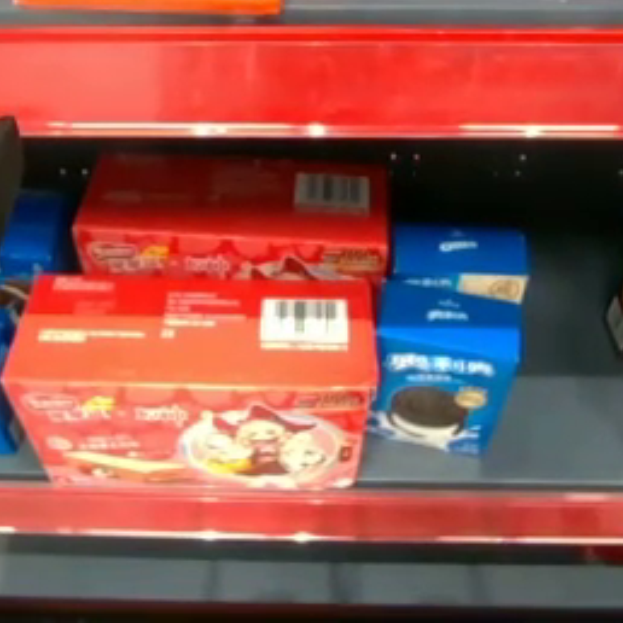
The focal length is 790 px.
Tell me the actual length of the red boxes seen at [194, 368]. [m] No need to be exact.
Estimated 0.24 metres.

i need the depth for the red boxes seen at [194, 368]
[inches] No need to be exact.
Close to 20 inches.

